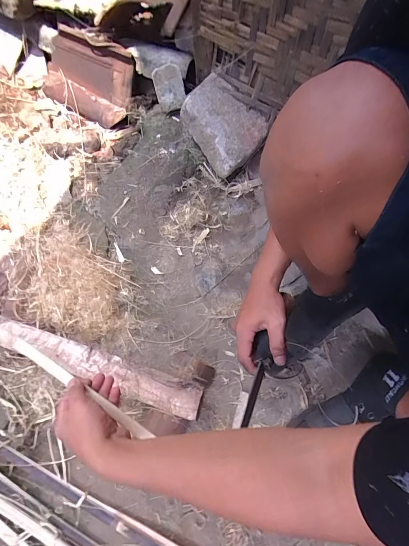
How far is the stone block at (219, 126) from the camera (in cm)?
76.0
